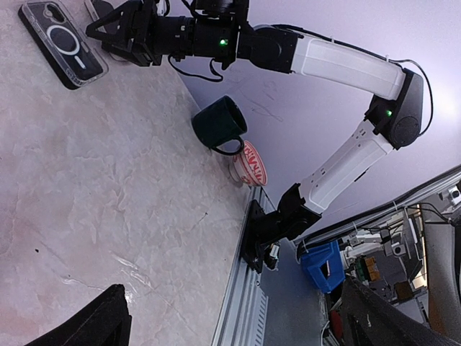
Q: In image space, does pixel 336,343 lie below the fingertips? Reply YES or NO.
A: YES
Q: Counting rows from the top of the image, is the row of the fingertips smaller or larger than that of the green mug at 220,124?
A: larger
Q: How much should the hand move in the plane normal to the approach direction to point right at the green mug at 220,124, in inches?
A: 0.8 to the left, 1.7 down
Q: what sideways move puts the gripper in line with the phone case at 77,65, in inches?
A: 7.6 to the left
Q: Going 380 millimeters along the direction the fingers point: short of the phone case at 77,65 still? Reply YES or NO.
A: NO
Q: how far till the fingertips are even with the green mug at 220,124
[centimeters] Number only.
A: 42.7
